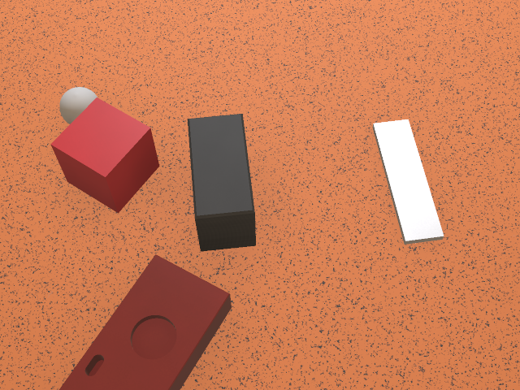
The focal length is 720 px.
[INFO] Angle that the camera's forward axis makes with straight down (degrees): 31
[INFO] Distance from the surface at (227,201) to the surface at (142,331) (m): 0.087
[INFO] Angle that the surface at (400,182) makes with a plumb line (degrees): 90
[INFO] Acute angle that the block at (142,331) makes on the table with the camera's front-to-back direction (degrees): 31
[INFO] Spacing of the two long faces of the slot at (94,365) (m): 0.006
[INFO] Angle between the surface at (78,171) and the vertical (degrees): 0
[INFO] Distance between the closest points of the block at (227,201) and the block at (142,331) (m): 0.022
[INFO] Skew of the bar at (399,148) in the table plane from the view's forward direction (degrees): 7
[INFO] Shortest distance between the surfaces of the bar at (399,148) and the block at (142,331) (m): 0.113
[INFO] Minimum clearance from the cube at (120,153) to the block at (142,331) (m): 0.049
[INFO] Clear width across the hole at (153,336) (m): 0.025
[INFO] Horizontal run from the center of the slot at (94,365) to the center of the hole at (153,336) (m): 0.034
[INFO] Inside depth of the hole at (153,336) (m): 0.005
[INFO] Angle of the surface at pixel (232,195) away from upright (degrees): 90
